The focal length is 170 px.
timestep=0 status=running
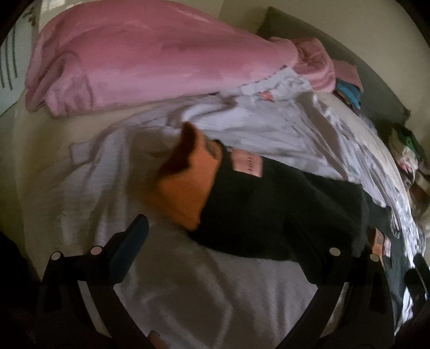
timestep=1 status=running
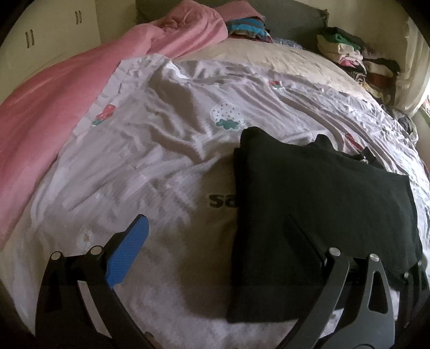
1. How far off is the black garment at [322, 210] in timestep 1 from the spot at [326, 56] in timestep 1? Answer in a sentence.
I get 1830 millimetres.
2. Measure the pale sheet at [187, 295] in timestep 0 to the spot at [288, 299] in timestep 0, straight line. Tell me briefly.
Best guess: 95 millimetres.
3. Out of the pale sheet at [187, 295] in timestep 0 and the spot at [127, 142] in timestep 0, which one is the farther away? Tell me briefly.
The spot at [127, 142] in timestep 0.
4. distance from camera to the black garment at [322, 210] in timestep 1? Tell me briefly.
Depth: 154 millimetres.
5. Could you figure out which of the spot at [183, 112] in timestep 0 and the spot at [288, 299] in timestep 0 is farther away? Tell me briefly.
The spot at [183, 112] in timestep 0, by depth.
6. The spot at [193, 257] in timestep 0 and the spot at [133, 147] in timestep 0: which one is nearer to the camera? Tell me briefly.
The spot at [193, 257] in timestep 0, it seems.
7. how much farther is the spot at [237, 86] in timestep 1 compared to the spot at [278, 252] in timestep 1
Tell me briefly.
By about 214 millimetres.
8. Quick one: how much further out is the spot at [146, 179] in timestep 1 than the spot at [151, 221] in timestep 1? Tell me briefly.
Just about 29 millimetres.
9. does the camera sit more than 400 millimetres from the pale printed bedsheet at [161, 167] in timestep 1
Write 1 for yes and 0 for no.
0
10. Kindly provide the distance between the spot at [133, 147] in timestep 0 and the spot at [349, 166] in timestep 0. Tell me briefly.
Just about 432 millimetres.
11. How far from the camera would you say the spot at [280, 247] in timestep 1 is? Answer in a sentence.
It's about 128 millimetres away.
